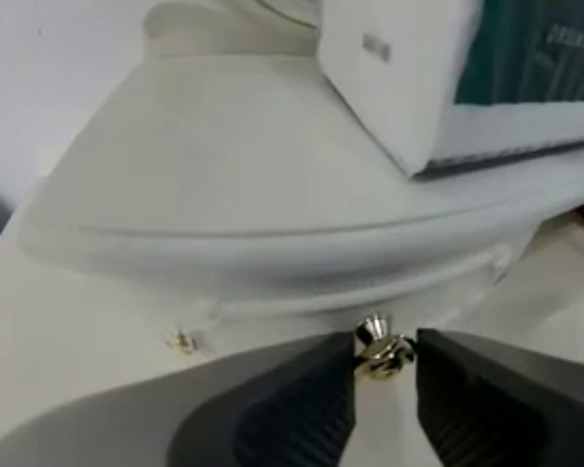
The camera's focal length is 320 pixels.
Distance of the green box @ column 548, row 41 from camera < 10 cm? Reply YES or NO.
YES.
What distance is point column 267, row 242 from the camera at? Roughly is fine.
Approximately 7 cm.
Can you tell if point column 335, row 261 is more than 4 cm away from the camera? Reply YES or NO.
YES.
